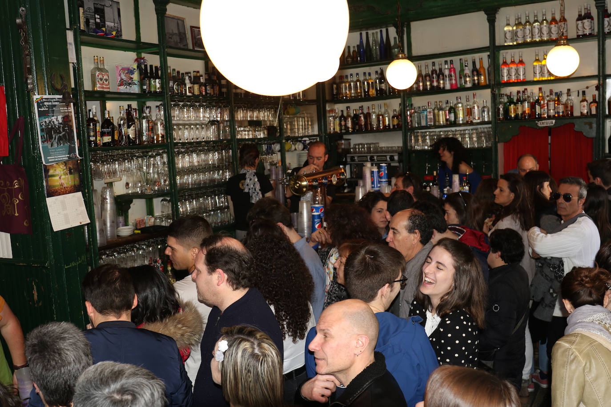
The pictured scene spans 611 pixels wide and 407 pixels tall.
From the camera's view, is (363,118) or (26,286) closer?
(26,286)

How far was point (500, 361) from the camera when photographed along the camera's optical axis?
11.0ft

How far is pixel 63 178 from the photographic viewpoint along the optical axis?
404 cm

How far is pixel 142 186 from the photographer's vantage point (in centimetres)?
543

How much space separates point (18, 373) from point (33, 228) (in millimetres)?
1790

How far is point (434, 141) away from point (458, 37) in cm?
145

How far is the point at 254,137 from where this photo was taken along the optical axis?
270 inches

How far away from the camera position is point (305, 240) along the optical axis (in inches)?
145

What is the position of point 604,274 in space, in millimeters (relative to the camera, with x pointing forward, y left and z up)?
(2473, -1357, -322)

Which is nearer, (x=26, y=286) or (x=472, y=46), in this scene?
(x=26, y=286)

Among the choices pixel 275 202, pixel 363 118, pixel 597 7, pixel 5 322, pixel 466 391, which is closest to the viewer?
pixel 466 391

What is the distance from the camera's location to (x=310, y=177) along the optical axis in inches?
167

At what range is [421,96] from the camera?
7.79 meters

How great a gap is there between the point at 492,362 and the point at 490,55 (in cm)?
504

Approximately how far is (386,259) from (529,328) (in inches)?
95.3

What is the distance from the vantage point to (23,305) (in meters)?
4.18

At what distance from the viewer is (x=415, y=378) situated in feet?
7.00

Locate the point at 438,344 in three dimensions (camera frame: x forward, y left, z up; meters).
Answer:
(2.43, -0.60, -0.63)

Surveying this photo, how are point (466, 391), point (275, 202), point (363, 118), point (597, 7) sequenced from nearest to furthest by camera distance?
point (466, 391), point (275, 202), point (597, 7), point (363, 118)

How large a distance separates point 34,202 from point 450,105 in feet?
17.9

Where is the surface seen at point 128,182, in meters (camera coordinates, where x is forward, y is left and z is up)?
(5.35, 1.74, 0.21)

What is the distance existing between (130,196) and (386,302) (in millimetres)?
3505

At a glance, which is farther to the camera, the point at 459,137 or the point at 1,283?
the point at 459,137
